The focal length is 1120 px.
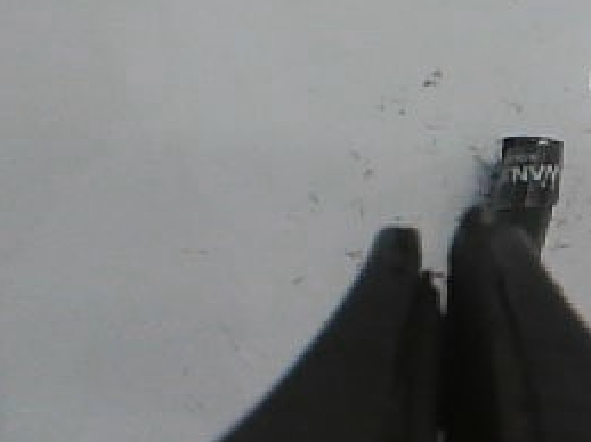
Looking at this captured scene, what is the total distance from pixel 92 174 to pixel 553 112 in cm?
16.5

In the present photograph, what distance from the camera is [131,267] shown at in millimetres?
415

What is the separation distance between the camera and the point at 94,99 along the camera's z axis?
0.411 metres

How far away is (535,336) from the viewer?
0.098 meters

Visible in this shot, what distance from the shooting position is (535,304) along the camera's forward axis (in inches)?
4.08

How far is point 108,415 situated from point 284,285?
0.254ft

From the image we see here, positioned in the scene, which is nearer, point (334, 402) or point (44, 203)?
point (334, 402)

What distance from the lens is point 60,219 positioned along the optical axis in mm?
419

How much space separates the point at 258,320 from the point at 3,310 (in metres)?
0.092

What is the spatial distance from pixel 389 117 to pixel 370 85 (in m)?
0.013

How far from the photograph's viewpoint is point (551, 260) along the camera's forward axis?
38.4 centimetres

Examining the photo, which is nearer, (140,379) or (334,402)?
(334,402)

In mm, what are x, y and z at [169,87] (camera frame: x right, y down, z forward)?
(-44, -47, 405)

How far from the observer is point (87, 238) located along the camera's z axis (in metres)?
0.417

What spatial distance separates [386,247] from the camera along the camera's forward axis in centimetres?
12.1

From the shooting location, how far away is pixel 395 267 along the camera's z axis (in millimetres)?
115

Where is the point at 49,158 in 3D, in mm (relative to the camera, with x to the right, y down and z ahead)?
(-87, -23, 417)

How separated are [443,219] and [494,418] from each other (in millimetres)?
300

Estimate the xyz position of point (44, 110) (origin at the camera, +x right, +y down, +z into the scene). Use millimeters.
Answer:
(-89, -40, 416)

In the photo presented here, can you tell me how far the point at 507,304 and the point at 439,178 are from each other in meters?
0.288
